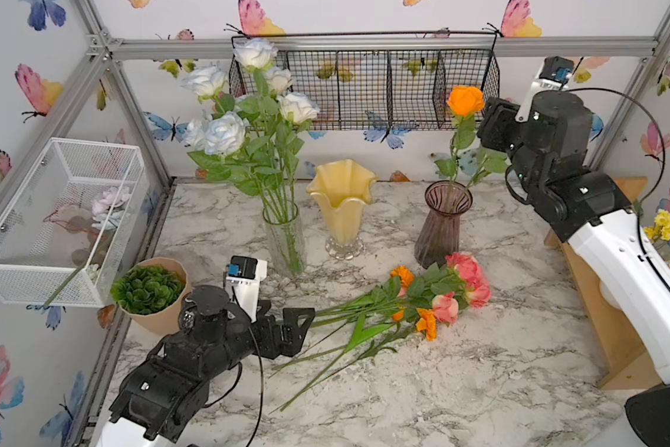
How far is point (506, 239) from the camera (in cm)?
110.2
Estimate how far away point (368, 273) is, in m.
1.050
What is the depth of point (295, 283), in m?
1.027
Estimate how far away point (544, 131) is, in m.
0.523
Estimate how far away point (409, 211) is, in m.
1.170
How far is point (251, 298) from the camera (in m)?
0.637
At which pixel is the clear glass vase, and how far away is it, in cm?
(281, 217), 94.6 cm
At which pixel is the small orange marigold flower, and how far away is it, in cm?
(405, 274), 99.9 cm
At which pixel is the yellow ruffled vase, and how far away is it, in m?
(342, 188), 0.989 m
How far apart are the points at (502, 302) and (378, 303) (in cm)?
28.4
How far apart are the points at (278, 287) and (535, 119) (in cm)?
68.8
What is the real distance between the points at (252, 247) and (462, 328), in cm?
53.1
